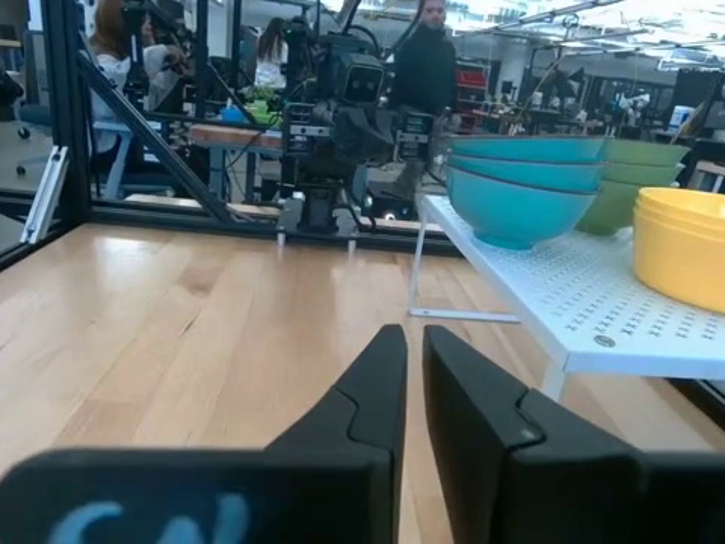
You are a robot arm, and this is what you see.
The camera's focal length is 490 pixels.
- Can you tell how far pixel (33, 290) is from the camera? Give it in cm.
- approximately 53.9 centimeters
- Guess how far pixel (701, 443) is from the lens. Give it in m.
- approximately 0.415 meters
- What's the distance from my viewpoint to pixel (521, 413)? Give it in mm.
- approximately 66 millimeters
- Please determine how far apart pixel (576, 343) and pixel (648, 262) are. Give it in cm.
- approximately 13.4 centimeters
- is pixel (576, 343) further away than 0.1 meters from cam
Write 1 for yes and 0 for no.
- 1
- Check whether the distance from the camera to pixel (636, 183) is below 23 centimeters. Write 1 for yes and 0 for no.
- 0
